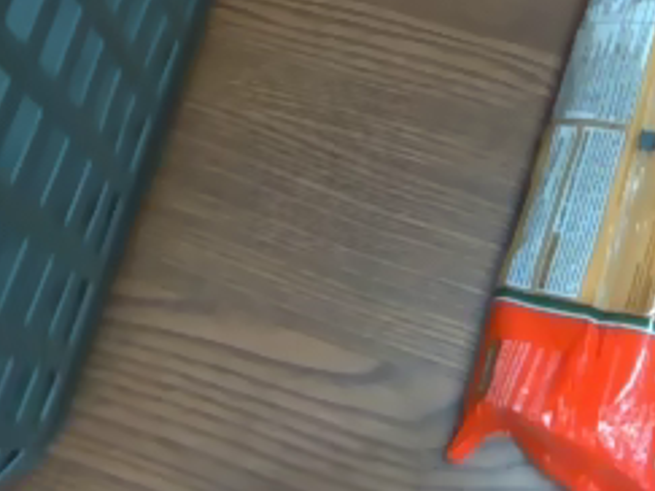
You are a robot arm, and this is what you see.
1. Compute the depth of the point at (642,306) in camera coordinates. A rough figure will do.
0.32 meters
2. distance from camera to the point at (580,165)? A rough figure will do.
0.35 meters
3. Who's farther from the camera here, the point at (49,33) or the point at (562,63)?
the point at (562,63)
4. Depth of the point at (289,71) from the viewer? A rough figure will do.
0.42 meters
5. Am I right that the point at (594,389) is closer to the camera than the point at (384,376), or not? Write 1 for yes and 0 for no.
1
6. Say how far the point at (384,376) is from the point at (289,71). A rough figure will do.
0.15 meters
